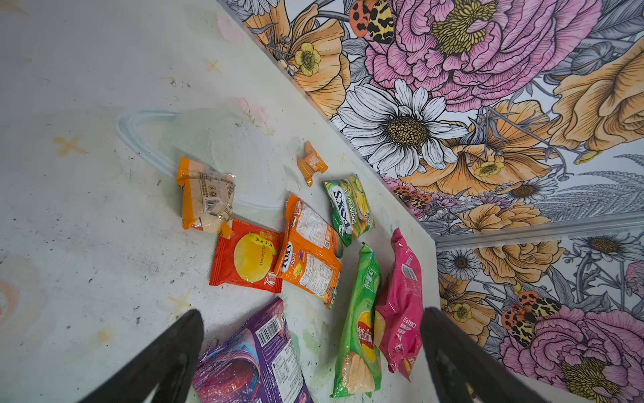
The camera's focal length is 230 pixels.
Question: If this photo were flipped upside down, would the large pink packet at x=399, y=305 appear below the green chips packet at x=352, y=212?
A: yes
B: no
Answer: B

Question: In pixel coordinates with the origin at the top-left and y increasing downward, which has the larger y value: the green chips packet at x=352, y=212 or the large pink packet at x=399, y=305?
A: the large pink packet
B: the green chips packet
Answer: A

